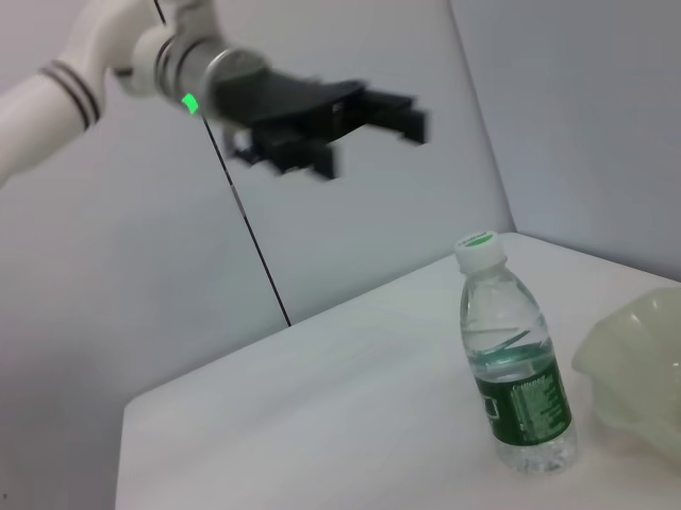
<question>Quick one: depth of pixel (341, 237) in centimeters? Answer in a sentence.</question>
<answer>By my estimate, pixel (341, 237) is 91.7 centimetres from the camera.</answer>
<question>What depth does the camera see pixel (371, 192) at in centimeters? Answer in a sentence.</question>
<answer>The depth of pixel (371, 192) is 91.3 centimetres.</answer>
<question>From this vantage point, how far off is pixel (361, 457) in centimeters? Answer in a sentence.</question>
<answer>The distance between the camera and pixel (361, 457) comes out to 56.9 centimetres.</answer>
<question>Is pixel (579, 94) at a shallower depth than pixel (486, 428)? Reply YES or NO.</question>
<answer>NO</answer>
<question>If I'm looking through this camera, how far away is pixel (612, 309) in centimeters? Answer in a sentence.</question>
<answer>In this image, the depth of pixel (612, 309) is roughly 65.7 centimetres.</answer>
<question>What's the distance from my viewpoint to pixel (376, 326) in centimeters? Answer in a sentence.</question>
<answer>Looking through the camera, pixel (376, 326) is about 81.2 centimetres away.</answer>
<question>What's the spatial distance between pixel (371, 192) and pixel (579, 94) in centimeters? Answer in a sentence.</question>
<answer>The real-world distance between pixel (371, 192) and pixel (579, 94) is approximately 31.3 centimetres.</answer>
